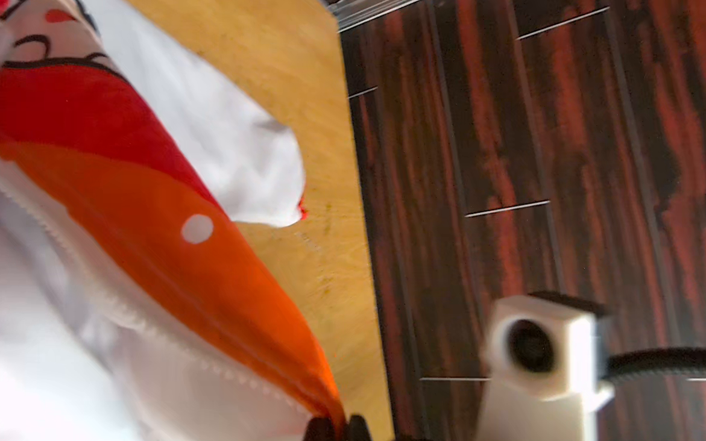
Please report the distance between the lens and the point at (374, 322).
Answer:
0.607 metres
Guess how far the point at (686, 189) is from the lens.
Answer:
0.517 metres
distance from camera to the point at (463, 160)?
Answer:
0.624 metres
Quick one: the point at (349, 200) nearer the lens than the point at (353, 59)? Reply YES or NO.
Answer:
YES
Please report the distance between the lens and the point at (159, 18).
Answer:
0.314 metres
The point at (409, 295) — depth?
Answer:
0.656 metres
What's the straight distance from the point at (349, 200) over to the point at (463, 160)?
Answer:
0.183 metres
